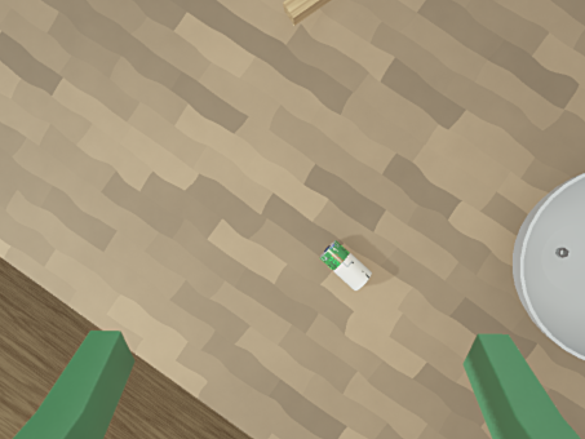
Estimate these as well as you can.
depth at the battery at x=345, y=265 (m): 0.361
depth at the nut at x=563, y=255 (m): 0.366
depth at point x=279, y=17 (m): 0.388
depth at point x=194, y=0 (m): 0.394
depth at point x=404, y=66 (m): 0.381
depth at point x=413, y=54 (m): 0.380
